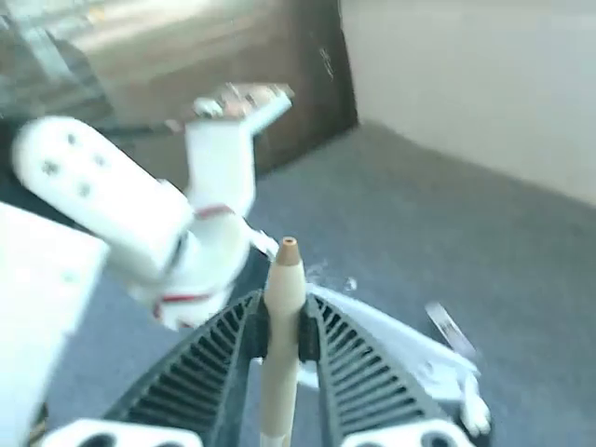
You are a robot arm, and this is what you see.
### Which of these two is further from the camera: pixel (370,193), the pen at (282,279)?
pixel (370,193)

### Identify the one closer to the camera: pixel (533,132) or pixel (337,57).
pixel (533,132)

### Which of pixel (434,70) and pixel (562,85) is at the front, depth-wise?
pixel (562,85)

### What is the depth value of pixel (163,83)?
62.0 cm

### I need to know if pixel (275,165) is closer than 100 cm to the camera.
yes

